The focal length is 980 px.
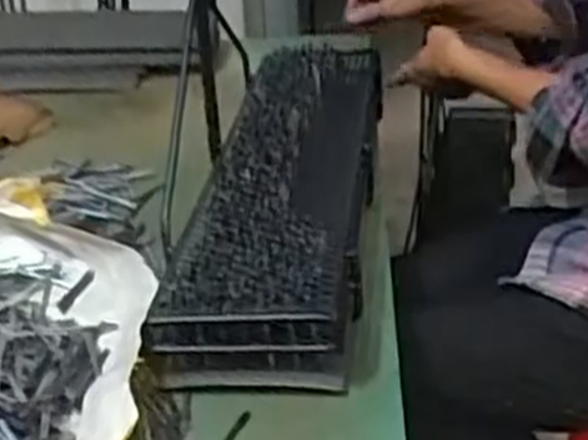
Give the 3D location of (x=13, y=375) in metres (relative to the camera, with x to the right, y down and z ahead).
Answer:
(-0.215, 0.119, 0.748)

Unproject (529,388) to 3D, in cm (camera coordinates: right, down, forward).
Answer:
(22.1, 15.8, 92.4)

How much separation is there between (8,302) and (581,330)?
517 mm

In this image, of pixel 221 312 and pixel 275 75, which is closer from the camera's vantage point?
pixel 221 312

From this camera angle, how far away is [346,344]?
0.754 meters

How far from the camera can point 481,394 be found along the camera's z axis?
0.936 metres

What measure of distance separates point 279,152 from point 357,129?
5.39 inches

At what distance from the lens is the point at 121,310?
864 mm

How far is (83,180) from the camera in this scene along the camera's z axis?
111.0cm

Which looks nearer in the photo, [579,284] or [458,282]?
[579,284]

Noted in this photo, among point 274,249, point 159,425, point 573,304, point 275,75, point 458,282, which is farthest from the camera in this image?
point 275,75

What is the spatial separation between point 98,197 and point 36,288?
0.206 metres

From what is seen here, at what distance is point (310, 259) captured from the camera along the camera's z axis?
2.574 feet

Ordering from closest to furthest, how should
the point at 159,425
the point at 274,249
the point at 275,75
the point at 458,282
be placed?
the point at 159,425 < the point at 274,249 < the point at 458,282 < the point at 275,75

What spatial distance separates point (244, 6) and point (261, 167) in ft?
4.811

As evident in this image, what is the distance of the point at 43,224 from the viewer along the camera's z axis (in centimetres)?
94.5

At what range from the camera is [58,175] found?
1.130 meters

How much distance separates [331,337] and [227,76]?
23.41 inches

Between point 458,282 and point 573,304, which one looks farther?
point 458,282

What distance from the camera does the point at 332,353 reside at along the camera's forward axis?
0.743 m

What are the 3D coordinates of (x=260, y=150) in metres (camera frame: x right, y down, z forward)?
(-0.033, -0.069, 0.970)

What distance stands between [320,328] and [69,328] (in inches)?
9.26

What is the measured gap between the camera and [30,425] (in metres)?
0.692
